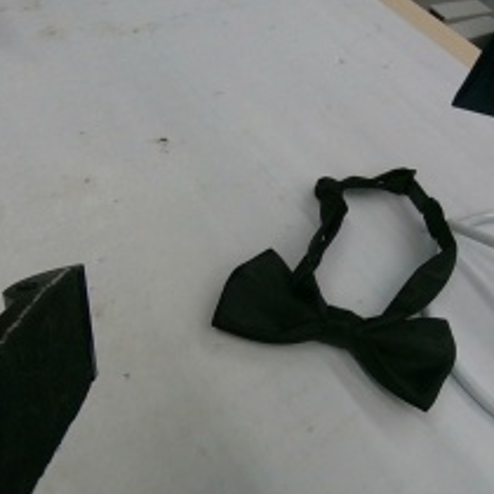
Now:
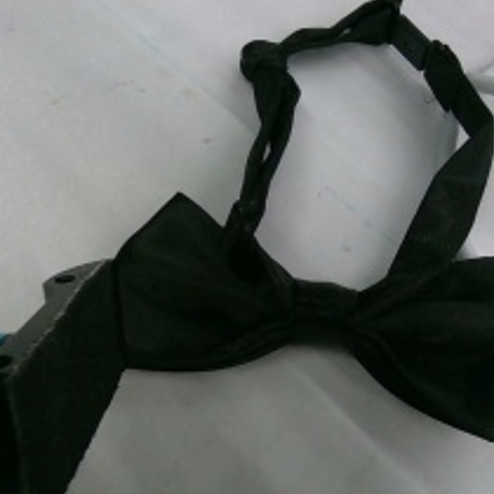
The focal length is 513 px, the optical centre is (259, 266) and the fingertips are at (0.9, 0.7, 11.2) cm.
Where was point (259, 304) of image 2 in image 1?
[307, 312]
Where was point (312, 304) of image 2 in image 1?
[338, 318]
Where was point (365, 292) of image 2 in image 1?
[367, 318]
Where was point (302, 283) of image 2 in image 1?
[333, 308]
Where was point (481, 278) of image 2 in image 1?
[435, 327]
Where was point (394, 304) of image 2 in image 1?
[382, 327]
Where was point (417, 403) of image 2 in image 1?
[388, 384]
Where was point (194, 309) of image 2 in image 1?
[269, 308]
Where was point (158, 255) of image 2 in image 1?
[255, 277]
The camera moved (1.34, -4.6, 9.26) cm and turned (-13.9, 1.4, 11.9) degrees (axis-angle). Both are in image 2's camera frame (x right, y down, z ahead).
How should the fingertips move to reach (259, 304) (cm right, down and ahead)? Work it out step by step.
Same point in image 1: (307, 312)
Lens distortion: small
Without the rotation = (307, 312) rotated by (13.9, -1.4, -11.9) degrees = (290, 178)
Disparity in y = 178 - 304 = -126 px
Pixels from centre = 178 - 266 = -88 px
Depth = (focal length × move down - pixels from centre × move ahead) / disparity = (513 × (-4.6) - (-88) × 9.26) / (-126) = (-2359.8 - (-814.88)) / (-126) = -1544.92 / (-126) = 12.3 cm
Right of the camera = (x - centre x) × depth / focal length = (259 - 259) × 12.3 / 513 = 0.0 cm
Down from the camera = (y - centre y) × depth / focal length = (304 - 266) × 12.3 / 513 = 0.9 cm
From the fingertips = (right, down, depth) - fingertips = (0.0, 0.9, 12.3) - (0.9, 0.7, 11.2) = (-0.9, 0.2, 1.1) cm
If I closed now, would that point be between the fingertips? maybe
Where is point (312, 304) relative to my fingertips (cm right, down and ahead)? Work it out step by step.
Same point in image 1: (338, 318)
Lens distortion: small
Without the rotation = (338, 318) rotated by (13.9, -1.4, -11.9) degrees = (322, 178)
Disparity in y = 178 - 304 = -126 px
Pixels from centre = 178 - 266 = -88 px
Depth = (focal length × move down - pixels from centre × move ahead) / disparity = (513 × (-4.6) - (-88) × 9.26) / (-126) = (-2359.8 - (-814.88)) / (-126) = -1544.92 / (-126) = 12.3 cm
Right of the camera = (x - centre x) × depth / focal length = (312 - 259) × 12.3 / 513 = 1.3 cm
Down from the camera = (y - centre y) × depth / focal length = (304 - 266) × 12.3 / 513 = 0.9 cm
From the fingertips = (right, down, depth) - fingertips = (1.3, 0.9, 12.3) - (0.9, 0.7, 11.2) = (0.4, 0.2, 1.1) cm
If I closed now, would that point be between the fingertips? maybe
